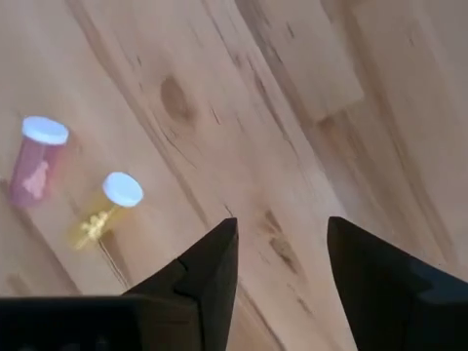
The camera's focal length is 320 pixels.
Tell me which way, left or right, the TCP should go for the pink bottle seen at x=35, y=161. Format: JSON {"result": "left"}
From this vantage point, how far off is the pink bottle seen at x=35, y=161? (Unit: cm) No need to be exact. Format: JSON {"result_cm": 23}
